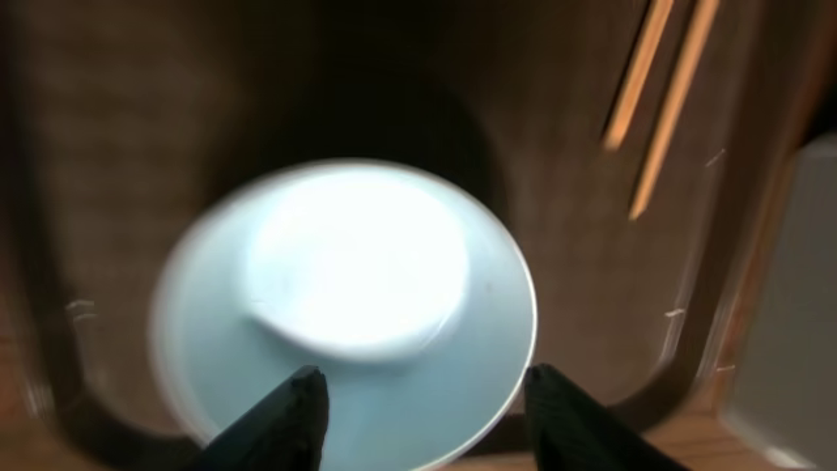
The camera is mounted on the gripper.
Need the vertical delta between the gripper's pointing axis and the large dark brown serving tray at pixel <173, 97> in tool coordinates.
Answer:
51 millimeters up.
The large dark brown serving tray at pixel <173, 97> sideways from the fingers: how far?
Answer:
88 millimeters left.
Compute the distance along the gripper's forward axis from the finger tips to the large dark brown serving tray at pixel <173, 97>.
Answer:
85 millimeters.
